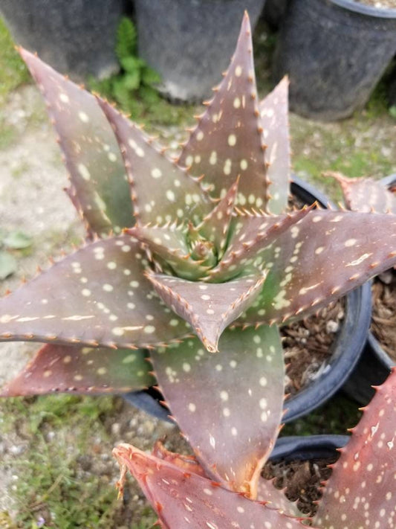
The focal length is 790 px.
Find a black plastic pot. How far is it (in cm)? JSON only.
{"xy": [340, 344], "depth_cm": 57.4}
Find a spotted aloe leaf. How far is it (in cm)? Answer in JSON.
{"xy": [232, 134], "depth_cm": 48.8}
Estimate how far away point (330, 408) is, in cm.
68.7
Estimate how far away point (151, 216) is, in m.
0.479
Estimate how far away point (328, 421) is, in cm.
68.0
